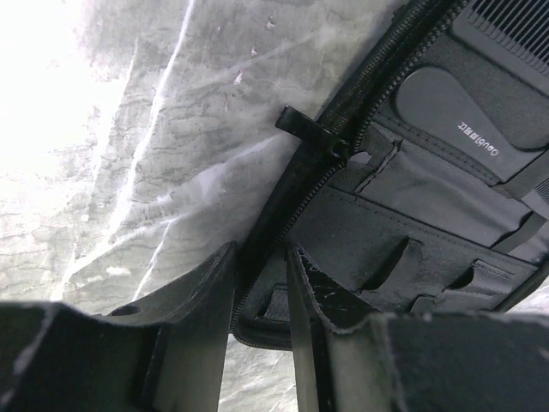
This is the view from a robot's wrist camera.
1. Determine whether point [382, 301] is positioned at a distance of less than 9.1 centimeters from the camera. Return a boolean.
false
2. Based on this photo, what's the distance between point [328, 230] and point [292, 55]? Reply in plain English.
It's about 8.1 centimeters.
3. Point [292, 55] or point [328, 230]: which one is nearer the camera? Reply in plain English.
That's point [292, 55].
4. i need the depth for point [425, 331]
Reply in plain English.
It's about 3.3 centimeters away.
